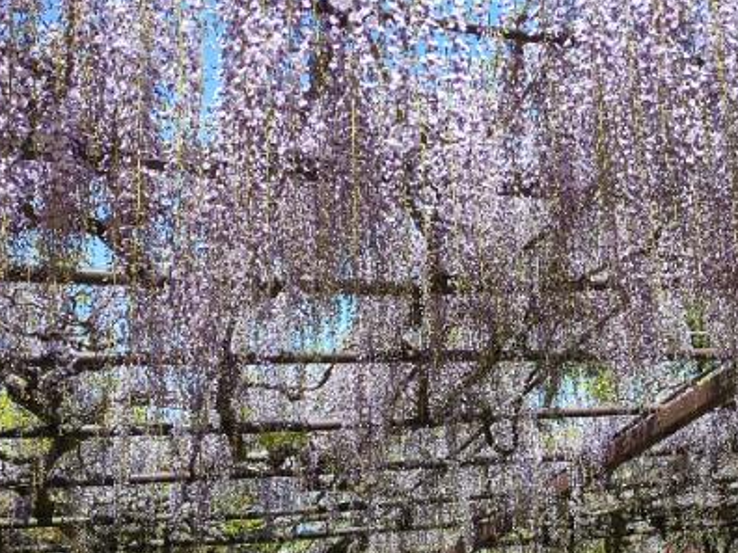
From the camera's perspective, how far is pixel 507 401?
802cm

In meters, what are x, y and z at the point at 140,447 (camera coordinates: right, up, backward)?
(-1.95, -1.48, -8.88)

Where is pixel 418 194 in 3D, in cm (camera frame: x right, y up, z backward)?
(24, 39, -479)

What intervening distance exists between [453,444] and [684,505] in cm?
659

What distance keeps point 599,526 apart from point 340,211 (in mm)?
10398

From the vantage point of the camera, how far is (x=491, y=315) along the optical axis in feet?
19.4

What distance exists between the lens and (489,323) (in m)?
5.98

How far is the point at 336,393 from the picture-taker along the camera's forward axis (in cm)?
831

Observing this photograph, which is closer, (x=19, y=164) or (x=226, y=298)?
(x=19, y=164)

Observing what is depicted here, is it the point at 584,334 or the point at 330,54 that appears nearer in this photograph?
the point at 330,54

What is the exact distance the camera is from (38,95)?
13.2ft

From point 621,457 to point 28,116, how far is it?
18.7ft

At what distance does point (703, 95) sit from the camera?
4.78 meters

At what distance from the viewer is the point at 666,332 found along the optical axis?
6.48 m

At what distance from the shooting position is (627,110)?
15.6 feet

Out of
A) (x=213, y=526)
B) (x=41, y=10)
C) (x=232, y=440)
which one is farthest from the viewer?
(x=213, y=526)

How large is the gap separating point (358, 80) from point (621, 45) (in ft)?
4.43

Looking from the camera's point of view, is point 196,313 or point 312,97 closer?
point 312,97

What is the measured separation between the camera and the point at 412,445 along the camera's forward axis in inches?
363

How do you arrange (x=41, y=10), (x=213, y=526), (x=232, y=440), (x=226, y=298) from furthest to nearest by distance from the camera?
1. (x=213, y=526)
2. (x=232, y=440)
3. (x=226, y=298)
4. (x=41, y=10)

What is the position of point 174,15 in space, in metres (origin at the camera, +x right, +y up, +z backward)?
(-0.77, 1.04, -4.15)

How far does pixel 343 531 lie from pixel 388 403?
402 cm

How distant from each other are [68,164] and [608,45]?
2465mm
